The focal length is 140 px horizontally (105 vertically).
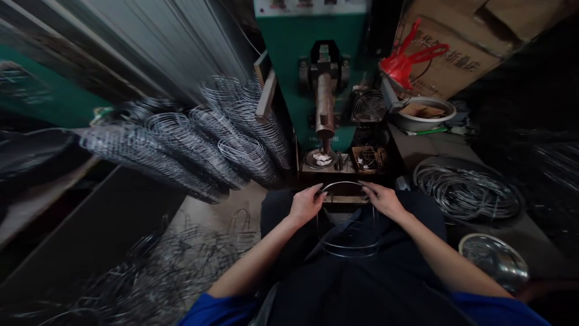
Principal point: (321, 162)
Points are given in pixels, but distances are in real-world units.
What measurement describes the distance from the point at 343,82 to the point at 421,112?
571mm

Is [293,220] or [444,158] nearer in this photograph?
[293,220]

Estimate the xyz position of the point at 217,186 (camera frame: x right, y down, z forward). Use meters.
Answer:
(-0.734, 0.222, 0.999)

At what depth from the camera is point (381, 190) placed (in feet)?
1.201

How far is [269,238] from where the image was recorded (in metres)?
0.303

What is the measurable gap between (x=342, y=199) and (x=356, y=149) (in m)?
0.433

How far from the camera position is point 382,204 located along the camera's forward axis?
35.4 centimetres

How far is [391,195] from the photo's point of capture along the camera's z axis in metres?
0.362

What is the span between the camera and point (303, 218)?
332 millimetres

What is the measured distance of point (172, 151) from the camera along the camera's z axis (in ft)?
2.087

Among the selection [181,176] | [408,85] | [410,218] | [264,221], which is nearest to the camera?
[410,218]

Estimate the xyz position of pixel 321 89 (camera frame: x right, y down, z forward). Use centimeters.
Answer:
(0.0, -25.5, 37.5)

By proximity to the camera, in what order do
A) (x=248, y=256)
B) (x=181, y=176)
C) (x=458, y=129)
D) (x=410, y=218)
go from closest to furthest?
(x=248, y=256), (x=410, y=218), (x=181, y=176), (x=458, y=129)

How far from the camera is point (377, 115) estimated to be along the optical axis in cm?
59.4

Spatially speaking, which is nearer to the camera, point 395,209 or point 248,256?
point 248,256

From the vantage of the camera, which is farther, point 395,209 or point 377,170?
point 377,170

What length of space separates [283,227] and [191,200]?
112.1cm

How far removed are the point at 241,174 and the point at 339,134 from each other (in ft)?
2.502

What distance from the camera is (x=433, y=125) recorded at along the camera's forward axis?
846 mm

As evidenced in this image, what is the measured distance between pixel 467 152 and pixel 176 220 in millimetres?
1947

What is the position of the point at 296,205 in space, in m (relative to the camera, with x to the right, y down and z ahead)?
(-0.059, 0.137, 0.345)

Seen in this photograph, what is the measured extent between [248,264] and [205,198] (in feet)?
3.191

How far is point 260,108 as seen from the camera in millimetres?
414
